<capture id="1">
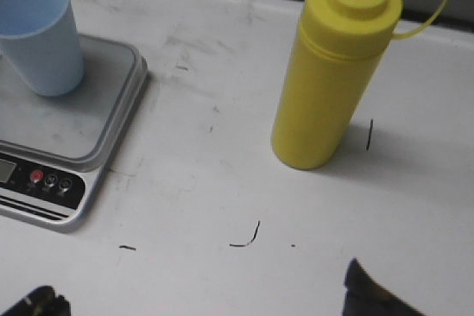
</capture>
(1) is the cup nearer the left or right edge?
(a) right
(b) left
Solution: b
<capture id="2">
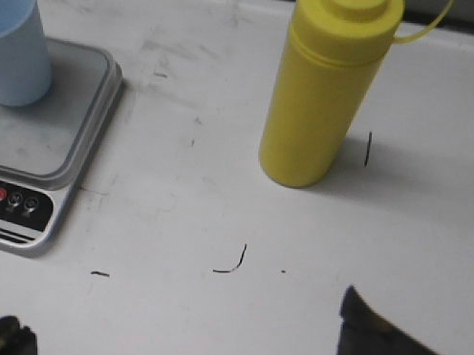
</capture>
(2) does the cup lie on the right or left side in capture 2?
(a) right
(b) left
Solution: b
